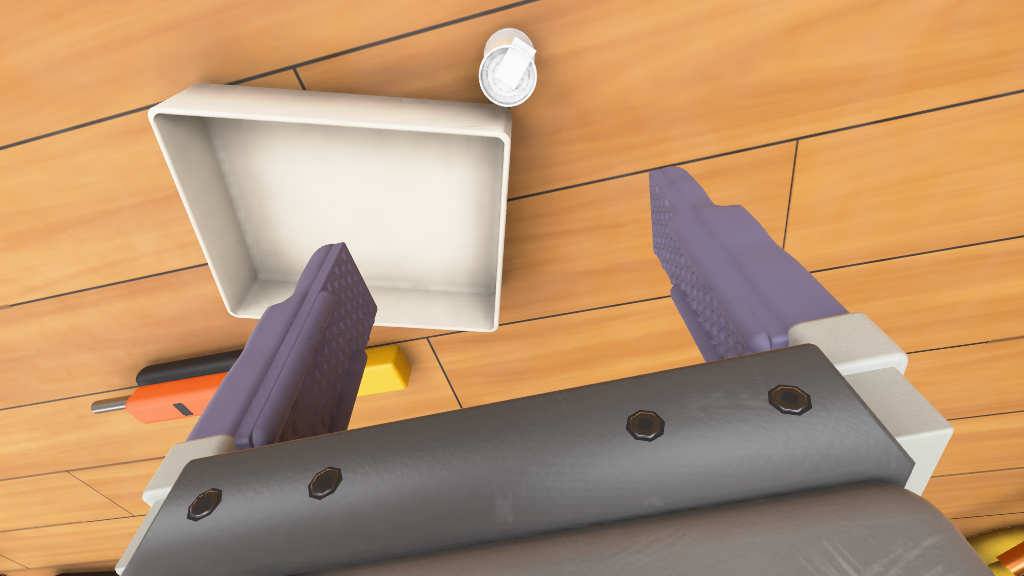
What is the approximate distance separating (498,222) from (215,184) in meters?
0.213

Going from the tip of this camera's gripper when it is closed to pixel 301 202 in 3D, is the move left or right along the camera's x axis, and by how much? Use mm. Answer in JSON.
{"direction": "left", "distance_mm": 164}

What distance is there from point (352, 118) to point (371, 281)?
0.170 metres

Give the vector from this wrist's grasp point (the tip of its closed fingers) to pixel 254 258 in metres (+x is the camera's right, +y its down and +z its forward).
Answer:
(-0.220, -0.012, 0.258)

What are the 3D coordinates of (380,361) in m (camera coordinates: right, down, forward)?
(-0.129, 0.072, 0.464)

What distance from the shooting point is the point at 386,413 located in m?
0.554

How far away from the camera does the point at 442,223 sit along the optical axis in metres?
0.387

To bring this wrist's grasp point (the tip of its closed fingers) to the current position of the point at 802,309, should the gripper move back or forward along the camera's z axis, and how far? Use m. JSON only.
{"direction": "back", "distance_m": 0.071}

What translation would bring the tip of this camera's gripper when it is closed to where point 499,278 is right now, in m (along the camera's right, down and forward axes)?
(-0.006, 0.007, 0.205)

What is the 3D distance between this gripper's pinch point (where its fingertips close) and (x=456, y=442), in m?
0.095

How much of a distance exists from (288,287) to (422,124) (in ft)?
0.704

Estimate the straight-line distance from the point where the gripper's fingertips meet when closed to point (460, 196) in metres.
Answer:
0.229

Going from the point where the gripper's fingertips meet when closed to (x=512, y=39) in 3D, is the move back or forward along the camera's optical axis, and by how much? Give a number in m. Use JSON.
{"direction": "forward", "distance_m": 0.126}

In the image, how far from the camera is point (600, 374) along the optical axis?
506 millimetres

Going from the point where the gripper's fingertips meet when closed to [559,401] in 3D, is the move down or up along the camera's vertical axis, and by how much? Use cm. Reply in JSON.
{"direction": "down", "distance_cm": 3.0}

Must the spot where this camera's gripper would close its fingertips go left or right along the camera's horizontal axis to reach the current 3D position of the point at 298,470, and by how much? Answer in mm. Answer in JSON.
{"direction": "left", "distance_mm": 27}

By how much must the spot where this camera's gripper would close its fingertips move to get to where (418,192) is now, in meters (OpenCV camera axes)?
(-0.070, -0.061, 0.217)

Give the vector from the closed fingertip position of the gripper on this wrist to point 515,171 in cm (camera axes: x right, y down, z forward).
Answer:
(0.6, -7.5, 21.0)

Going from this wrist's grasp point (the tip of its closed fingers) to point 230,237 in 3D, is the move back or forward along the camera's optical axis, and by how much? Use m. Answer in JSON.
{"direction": "forward", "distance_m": 0.222}

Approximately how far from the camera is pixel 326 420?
0.116m
